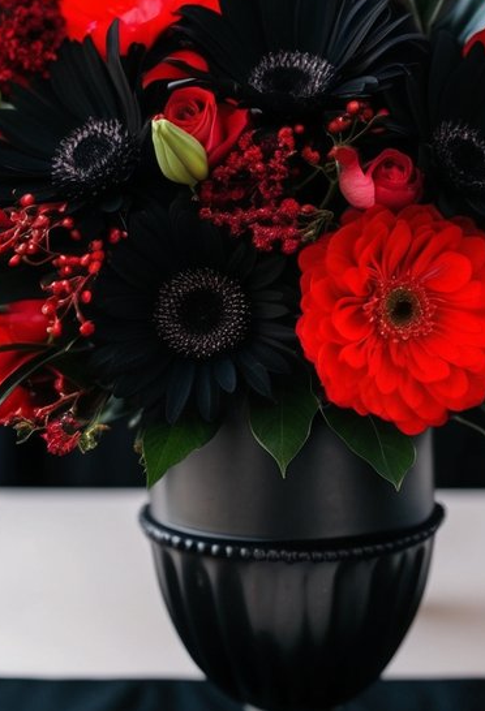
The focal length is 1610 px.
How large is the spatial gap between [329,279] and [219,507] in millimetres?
163

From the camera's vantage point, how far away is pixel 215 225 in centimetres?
79

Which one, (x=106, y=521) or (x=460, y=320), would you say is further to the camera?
(x=106, y=521)

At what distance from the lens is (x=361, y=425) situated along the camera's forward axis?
0.83m

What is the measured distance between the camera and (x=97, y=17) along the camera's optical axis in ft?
2.76

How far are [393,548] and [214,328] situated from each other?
0.57 ft

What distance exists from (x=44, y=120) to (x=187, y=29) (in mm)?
86

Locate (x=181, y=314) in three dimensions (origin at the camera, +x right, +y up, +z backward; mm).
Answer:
(-30, 20, -803)

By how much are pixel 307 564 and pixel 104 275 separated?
19 centimetres

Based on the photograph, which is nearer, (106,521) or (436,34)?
(436,34)

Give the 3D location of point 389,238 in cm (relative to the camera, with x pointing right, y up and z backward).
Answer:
(7, 6, -79)

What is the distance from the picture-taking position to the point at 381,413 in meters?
0.79

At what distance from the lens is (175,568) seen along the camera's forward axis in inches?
35.7

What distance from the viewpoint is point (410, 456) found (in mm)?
816

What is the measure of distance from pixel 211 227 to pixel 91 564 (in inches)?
23.1

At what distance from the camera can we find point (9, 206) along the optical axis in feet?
2.69

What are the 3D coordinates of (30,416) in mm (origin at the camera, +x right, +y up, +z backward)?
(-109, -31, -847)

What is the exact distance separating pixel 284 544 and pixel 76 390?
0.14m

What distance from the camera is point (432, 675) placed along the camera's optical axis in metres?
1.10

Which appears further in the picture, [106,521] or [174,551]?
[106,521]

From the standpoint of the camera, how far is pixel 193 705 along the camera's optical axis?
3.47ft
